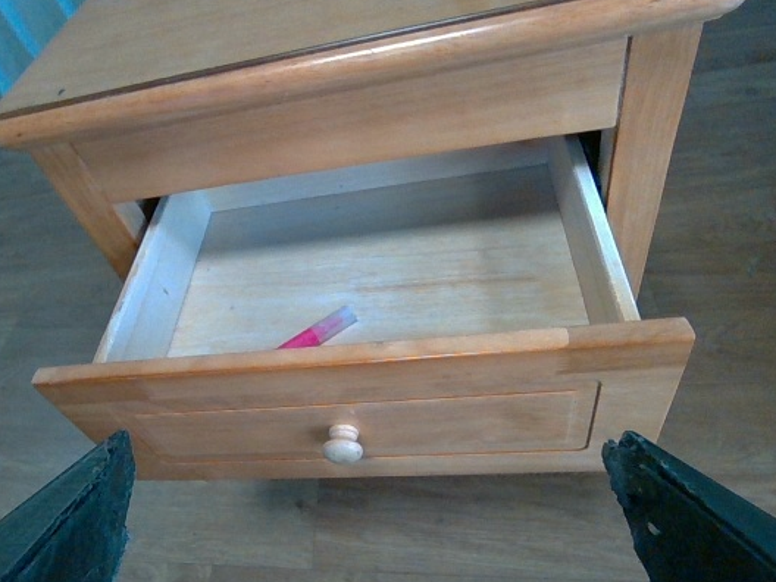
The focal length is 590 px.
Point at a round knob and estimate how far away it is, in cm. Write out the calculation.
Location: (344, 450)
Opposite edges: (343, 425), (343, 463)
Size in pixels = 463 - 425 = 38 px
True size ~ 2.2 cm
Depth = focal length * true size / size in pixels = 590 * 2.2 / 38 = 34.2 cm
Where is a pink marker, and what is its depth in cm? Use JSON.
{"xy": [331, 325], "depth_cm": 46.3}
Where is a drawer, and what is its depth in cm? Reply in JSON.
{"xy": [500, 351], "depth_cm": 28.9}
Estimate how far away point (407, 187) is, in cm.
55.1
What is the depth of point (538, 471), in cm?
37.9
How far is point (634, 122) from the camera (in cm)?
36.6
